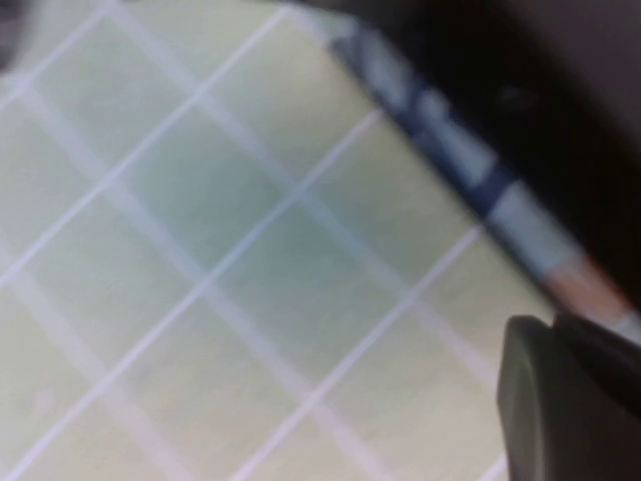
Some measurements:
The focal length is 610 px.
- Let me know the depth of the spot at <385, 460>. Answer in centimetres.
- about 16.9 centimetres
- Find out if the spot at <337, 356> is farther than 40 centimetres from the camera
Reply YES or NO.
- NO
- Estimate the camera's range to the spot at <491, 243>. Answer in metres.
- about 0.179 metres
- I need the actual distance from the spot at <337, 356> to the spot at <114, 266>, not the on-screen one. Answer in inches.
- about 3.0 inches
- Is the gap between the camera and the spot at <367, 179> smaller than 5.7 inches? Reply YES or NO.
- NO
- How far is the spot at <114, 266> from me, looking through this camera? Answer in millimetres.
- about 192 millimetres
